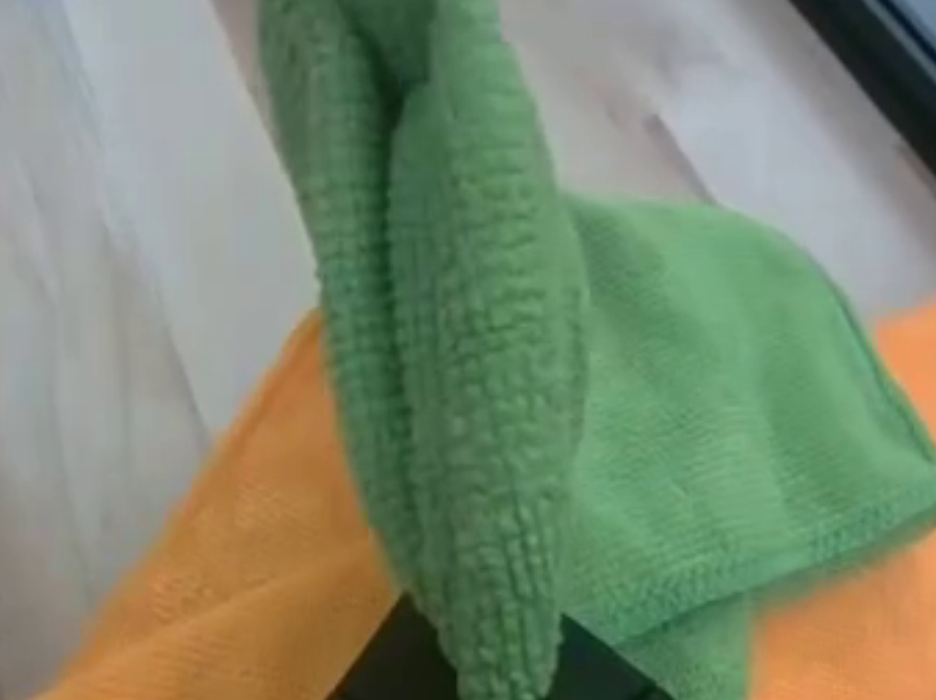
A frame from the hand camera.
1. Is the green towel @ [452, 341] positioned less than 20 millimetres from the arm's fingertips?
no
